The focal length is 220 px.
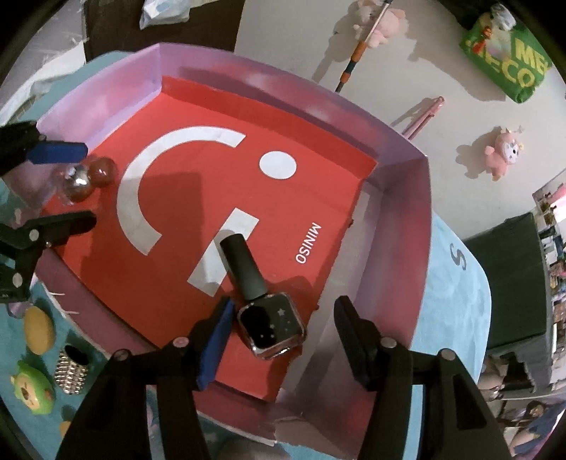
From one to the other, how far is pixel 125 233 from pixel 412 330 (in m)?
0.190

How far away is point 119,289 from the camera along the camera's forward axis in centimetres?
11.5

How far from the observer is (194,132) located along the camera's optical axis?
17.5cm

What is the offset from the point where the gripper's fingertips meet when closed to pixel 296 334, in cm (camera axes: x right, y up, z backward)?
(0.7, -1.4, 1.2)

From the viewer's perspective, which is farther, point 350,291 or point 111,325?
point 350,291

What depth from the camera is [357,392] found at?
0.291 feet

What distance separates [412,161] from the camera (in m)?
0.157

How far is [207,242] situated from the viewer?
14.5cm

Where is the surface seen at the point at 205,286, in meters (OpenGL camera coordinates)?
(-0.051, -0.027, -0.134)

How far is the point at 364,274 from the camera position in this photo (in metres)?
0.163

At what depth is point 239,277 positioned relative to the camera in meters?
0.125

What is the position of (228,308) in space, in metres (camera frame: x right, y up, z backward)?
(-0.028, -0.033, -0.107)

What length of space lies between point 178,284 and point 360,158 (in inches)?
7.15

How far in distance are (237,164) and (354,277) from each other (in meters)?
0.135

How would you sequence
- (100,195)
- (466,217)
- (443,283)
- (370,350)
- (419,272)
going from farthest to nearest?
(466,217) → (443,283) → (100,195) → (419,272) → (370,350)

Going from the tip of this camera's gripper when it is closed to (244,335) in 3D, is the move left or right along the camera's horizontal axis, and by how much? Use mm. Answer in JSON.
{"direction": "left", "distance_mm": 23}

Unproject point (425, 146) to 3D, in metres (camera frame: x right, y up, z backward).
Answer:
(0.686, 0.478, -0.806)

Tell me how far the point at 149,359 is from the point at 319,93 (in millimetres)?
209

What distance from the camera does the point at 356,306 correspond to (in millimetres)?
148

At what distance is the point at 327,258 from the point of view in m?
0.161

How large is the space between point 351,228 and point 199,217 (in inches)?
4.86

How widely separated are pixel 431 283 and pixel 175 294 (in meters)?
0.234

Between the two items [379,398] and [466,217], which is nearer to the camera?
[379,398]

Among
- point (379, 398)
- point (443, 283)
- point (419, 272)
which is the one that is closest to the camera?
point (379, 398)

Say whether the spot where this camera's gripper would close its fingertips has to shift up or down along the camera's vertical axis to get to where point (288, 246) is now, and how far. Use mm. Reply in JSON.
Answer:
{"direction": "up", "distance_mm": 36}

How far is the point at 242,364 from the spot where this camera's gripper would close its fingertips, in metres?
0.048

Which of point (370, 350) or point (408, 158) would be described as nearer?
point (370, 350)
